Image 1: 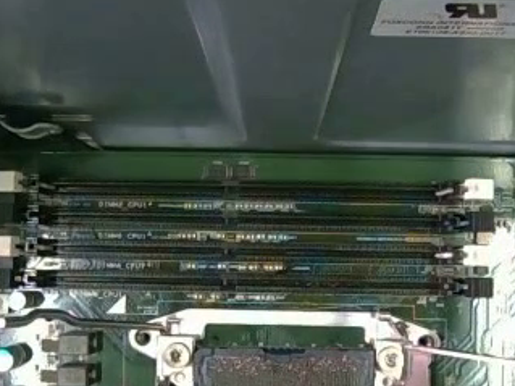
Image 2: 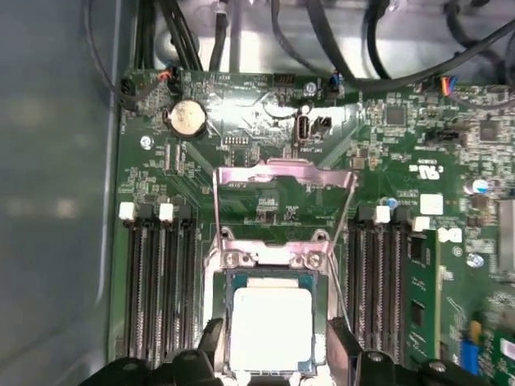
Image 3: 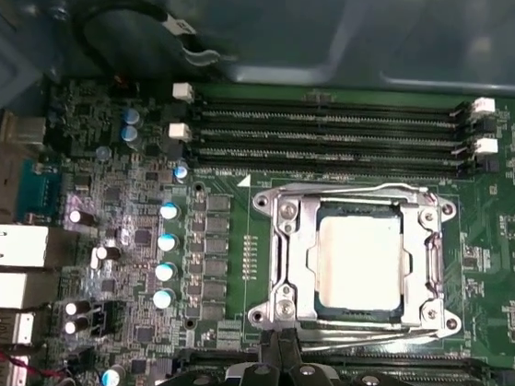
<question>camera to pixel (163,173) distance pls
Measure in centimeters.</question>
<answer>around 18.3 cm</answer>
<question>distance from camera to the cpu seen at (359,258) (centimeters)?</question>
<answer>around 17.2 cm</answer>
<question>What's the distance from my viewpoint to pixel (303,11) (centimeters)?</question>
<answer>around 14.4 cm</answer>
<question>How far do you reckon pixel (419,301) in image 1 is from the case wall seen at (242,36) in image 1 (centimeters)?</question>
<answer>around 12.6 cm</answer>
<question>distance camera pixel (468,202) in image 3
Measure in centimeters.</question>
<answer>around 18.7 cm</answer>
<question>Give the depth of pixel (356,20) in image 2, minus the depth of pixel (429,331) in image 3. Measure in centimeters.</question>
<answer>3.9 cm</answer>
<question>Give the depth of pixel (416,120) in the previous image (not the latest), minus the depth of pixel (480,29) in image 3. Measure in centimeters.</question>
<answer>4.8 cm</answer>
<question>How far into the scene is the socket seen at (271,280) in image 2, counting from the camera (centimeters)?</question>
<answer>around 17.9 cm</answer>
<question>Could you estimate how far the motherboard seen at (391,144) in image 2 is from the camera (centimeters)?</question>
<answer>around 19.4 cm</answer>
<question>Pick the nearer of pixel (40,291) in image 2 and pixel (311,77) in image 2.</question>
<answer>pixel (40,291) in image 2</answer>
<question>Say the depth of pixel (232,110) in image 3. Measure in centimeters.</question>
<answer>around 18.9 cm</answer>
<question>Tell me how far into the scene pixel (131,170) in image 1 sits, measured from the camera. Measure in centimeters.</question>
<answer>around 21.9 cm</answer>
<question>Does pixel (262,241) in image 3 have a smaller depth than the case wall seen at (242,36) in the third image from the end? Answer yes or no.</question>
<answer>no</answer>
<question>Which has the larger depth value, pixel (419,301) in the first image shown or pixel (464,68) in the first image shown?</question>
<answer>pixel (419,301) in the first image shown</answer>
